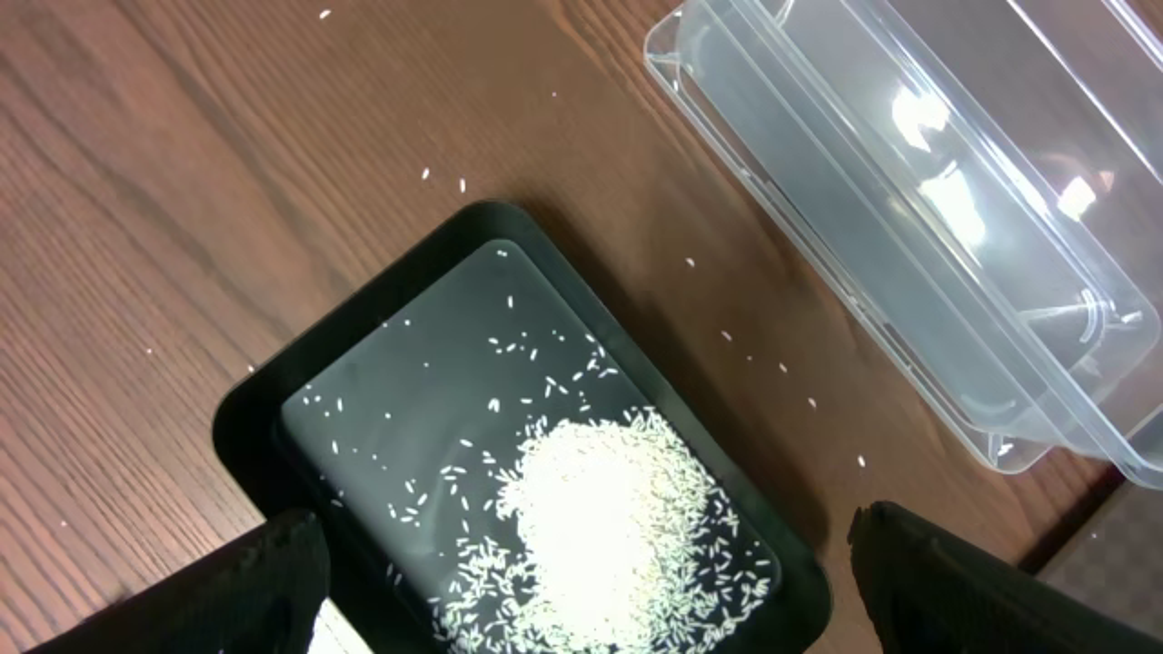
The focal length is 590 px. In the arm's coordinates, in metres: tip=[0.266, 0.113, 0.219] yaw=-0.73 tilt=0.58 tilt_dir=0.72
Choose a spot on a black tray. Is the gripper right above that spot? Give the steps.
Black tray: at (304, 453)
Going straight down, the gripper lands at: (549, 438)
Offset right in the image ≈ -0.131 m
Offset up in the image ≈ -0.010 m
Image right, in the arm's axes = (cos(yaw), sin(yaw)) = (cos(-0.73), sin(-0.73)) = (0.745, -0.667)
Image up, in the arm's axes = (-sin(yaw), cos(yaw)) = (0.667, 0.745)
Move = offset right * image right + offset up * image up = -0.131 * (0.745, -0.667) + (-0.010) * (0.667, 0.745) = (-0.104, 0.080) m
New position = tip + move = (0.266, 0.113) + (-0.104, 0.080) = (0.162, 0.193) m
Length of the move = sqrt((-0.104)^2 + 0.080^2) = 0.131 m
Lined up (within 0.02 m)? 0.131 >= 0.02, so no
